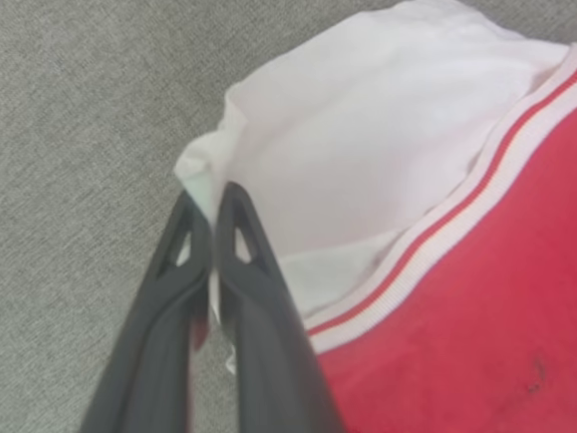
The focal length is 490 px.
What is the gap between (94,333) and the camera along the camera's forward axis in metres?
0.190

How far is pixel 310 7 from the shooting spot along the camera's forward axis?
0.584ft

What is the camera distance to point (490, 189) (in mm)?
182

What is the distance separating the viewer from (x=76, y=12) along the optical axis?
6.95 inches

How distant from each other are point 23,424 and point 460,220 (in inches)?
7.33

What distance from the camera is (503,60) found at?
17.6 centimetres

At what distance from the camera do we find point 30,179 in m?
0.183

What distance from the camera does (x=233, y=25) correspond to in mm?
178

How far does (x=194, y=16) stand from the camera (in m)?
0.177

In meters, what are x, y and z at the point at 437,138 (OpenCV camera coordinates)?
(0.053, -0.028, 0.179)

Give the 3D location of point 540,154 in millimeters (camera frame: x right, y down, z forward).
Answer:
(89, -23, 181)

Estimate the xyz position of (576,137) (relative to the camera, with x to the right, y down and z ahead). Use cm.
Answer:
(10.3, -2.9, 18.2)

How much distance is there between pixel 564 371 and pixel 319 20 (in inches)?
6.32

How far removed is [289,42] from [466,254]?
10.1cm

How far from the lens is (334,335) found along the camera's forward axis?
0.602 ft

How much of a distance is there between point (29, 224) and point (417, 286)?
0.488ft

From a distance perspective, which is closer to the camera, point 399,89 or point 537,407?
point 399,89

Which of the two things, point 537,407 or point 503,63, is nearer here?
point 503,63

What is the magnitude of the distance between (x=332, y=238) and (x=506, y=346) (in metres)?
0.076

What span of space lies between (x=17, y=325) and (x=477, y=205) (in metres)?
0.181
